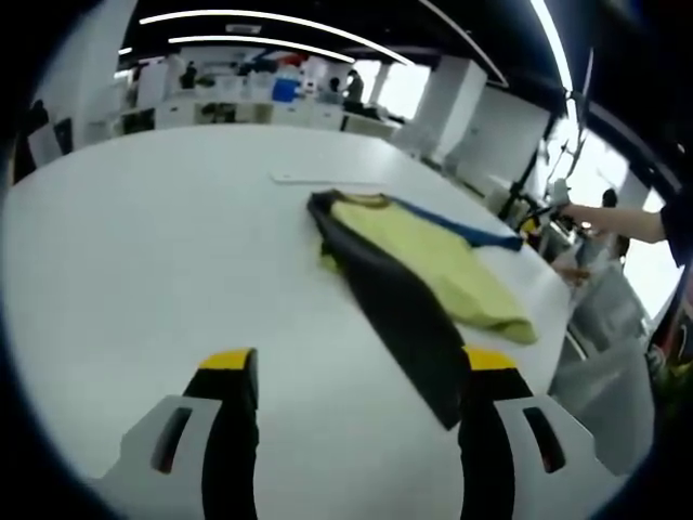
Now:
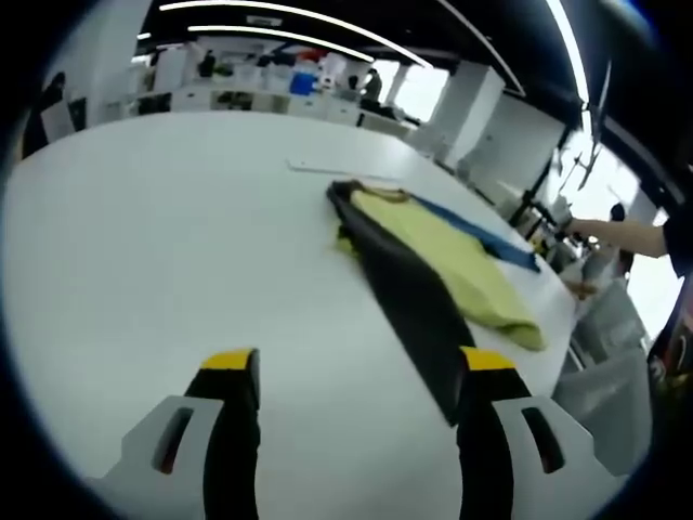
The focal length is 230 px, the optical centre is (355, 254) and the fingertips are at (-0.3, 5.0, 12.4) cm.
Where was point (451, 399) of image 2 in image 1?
[452, 400]
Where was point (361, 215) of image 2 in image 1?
[341, 227]
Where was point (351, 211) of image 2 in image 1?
[331, 224]
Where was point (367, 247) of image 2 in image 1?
[350, 260]
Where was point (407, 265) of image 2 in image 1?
[391, 275]
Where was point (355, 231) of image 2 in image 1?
[337, 245]
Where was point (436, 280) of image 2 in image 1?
[422, 286]
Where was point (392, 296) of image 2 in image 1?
[378, 306]
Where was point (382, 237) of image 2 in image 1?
[364, 249]
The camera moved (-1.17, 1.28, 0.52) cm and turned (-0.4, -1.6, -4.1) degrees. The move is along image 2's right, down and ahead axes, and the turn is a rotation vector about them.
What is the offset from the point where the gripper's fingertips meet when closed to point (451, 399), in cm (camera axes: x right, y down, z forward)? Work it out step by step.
Same point in image 1: (452, 400)
Lens distortion: too large to triangulate
Depth by eye ≈ 17.5 cm
Right of the camera ≈ 9.3 cm
Down from the camera ≈ 13.9 cm
Offset = (right, down, depth) - fingertips = (9.3, 13.9, 17.5) - (-0.3, 5.0, 12.4) = (9.6, 8.9, 5.1) cm
Would closing now pinch that exact spot? no
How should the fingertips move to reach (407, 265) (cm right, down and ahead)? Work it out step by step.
Same point in image 1: (391, 275)
Lens distortion: small
Corrected for the turn = (391, 275) rotated by (0.4, 1.6, 4.1) degrees = (396, 276)
Disparity in x = 396 - 407 = -11 px
Pixels from centre = 396 - 355 = 41 px
Depth = (focal length · move right - pixels from centre · move ahead) / disparity = (230 · (-1.17) - 41 · 0.52) / (-11) = (-269.1 - 21.32) / (-11) = -290.42 / (-11) = 26.4 cm
Right of the camera = (x - centre x) · depth / focal length = (407 - 355) · 26.4 / 230 = 6.0 cm
Down from the camera = (y - centre y) · depth / focal length = (265 - 254) · 26.4 / 230 = 1.3 cm
Offset = (right, down, depth) - fingertips = (6.0, 1.3, 26.4) - (-0.3, 5.0, 12.4) = (6.3, -3.7, 14.0) cm
Would closing now pinch that exact spot? no
